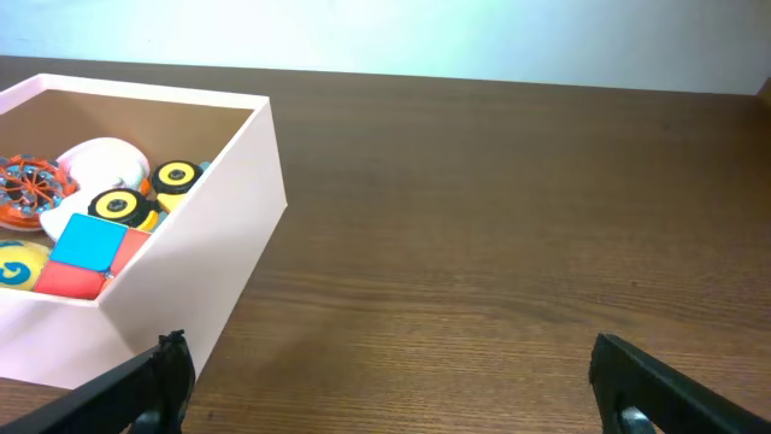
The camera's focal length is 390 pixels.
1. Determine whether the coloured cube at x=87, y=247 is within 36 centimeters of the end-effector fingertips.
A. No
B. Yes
B.
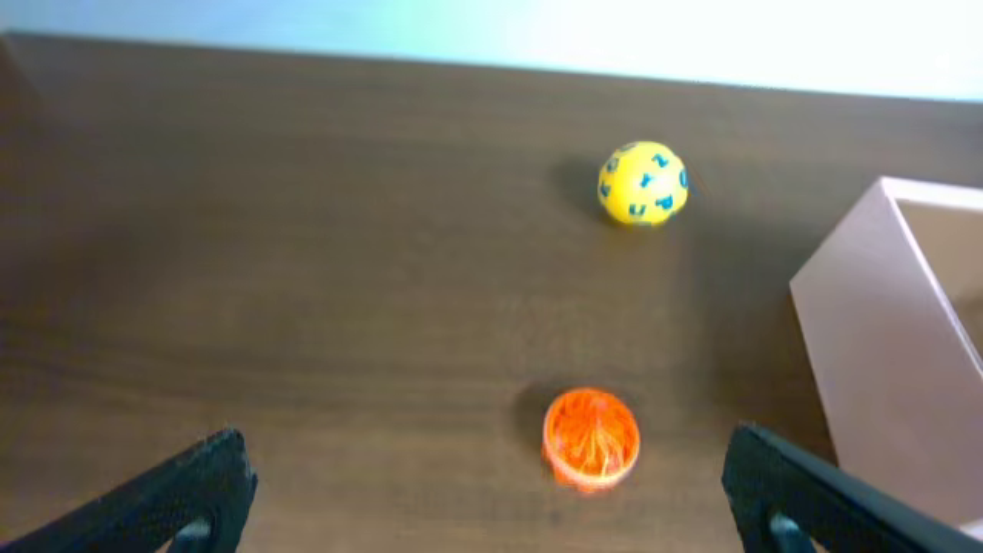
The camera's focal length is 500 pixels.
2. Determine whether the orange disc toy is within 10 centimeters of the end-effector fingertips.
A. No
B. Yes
A.
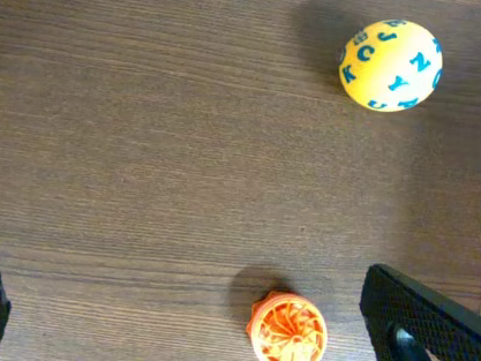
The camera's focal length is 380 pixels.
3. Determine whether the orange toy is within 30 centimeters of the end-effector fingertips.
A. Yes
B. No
A.
